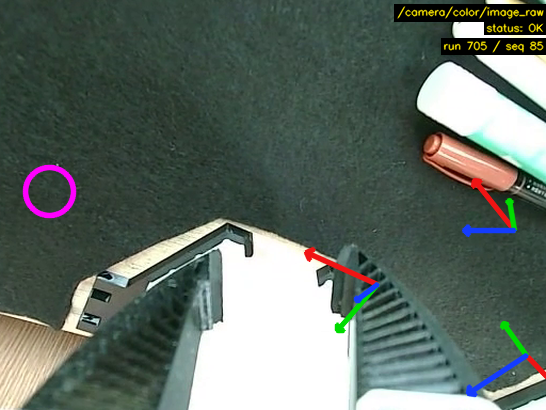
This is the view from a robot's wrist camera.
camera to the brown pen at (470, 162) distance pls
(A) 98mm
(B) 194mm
B
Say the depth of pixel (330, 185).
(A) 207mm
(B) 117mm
A
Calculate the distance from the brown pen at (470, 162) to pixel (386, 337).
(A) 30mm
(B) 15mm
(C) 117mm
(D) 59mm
C
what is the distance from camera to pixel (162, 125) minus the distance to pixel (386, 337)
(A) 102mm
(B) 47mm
A
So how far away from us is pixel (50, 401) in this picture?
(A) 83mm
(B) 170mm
A
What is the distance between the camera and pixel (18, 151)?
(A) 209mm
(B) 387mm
A
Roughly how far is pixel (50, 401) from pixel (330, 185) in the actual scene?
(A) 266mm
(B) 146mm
B
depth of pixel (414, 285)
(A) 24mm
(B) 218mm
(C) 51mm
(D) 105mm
B
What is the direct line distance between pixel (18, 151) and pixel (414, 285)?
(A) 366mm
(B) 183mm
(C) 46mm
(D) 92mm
B
